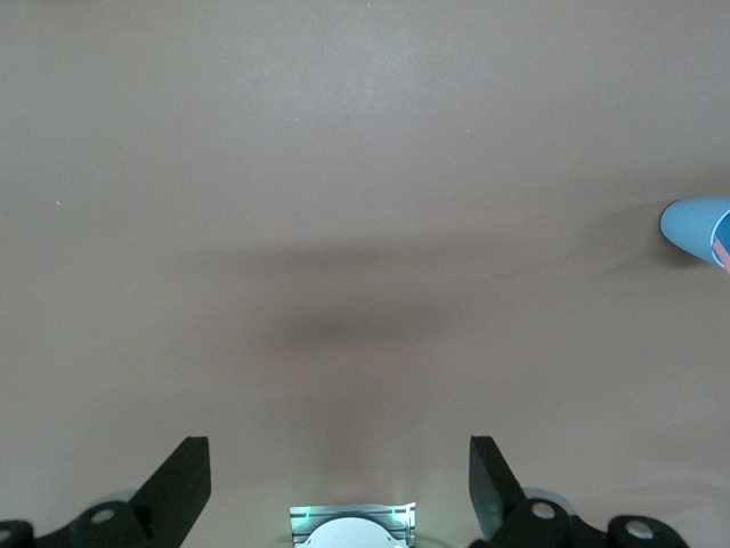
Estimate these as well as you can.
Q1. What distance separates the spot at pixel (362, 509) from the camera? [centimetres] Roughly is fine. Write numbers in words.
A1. Sixty-nine centimetres

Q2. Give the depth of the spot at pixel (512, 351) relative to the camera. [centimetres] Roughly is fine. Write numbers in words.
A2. Sixty-one centimetres

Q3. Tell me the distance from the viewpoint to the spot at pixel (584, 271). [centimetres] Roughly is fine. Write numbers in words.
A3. Fifty-seven centimetres

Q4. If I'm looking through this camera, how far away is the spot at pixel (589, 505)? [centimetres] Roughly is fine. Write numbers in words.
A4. Seventy centimetres

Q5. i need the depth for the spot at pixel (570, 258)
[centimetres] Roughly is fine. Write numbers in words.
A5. Fifty-seven centimetres

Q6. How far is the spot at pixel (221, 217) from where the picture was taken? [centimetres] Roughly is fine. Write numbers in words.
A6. Fifty-four centimetres

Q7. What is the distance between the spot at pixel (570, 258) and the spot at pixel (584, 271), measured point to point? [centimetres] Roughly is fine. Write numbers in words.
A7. Three centimetres

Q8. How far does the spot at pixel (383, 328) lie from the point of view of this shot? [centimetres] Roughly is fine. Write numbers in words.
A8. Fifty-nine centimetres

